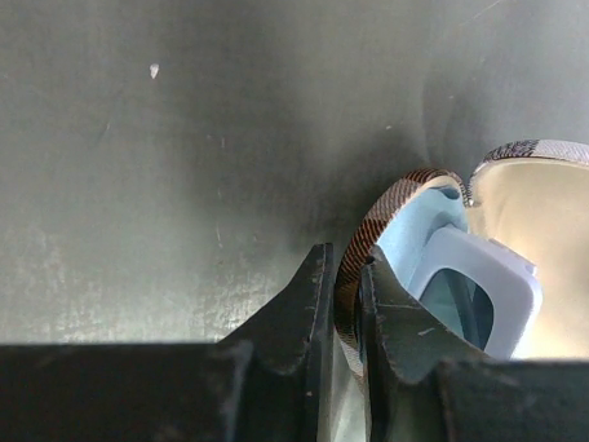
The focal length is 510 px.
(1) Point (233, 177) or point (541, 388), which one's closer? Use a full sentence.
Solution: Comparing point (541, 388) and point (233, 177), the smaller distance from the camera belongs to point (541, 388).
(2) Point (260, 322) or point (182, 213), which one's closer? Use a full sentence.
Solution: Comparing point (182, 213) and point (260, 322), the smaller distance from the camera belongs to point (260, 322).
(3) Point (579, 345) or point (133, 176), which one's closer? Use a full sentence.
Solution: Comparing point (133, 176) and point (579, 345), the smaller distance from the camera belongs to point (133, 176).
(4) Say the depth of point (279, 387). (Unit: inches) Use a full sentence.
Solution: Point (279, 387) sits 1.8 in from the camera.
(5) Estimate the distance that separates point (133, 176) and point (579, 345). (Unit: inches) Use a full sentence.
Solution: As the crow flies, point (133, 176) to point (579, 345) is 5.8 in.
